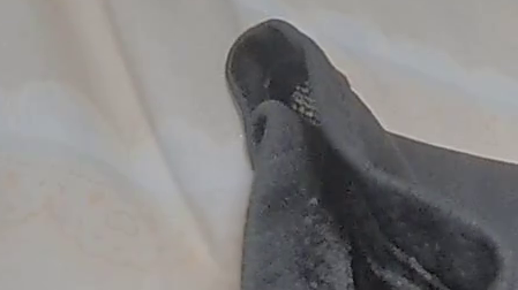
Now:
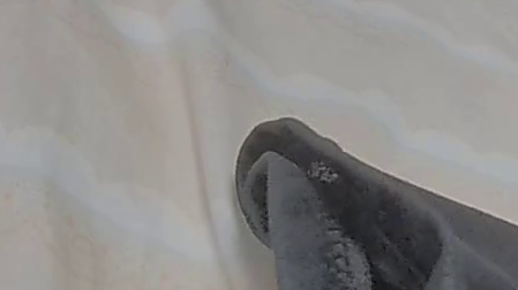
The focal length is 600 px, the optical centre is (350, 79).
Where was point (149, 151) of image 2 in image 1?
[51, 62]
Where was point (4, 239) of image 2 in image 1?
out of view
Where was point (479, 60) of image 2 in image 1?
out of view
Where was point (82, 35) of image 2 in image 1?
out of view
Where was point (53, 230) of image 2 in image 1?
out of view
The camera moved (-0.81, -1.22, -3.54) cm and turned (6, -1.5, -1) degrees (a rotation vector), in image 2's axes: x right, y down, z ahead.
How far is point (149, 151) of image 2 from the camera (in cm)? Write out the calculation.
Same point in image 1: (51, 62)
Lens distortion: too large to triangulate
Depth by eye ≈ 16.7 cm
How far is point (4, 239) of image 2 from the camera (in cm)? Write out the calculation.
Same point in image 1: out of view, so can't triangulate
Depth by eye ≈ 12.5 cm
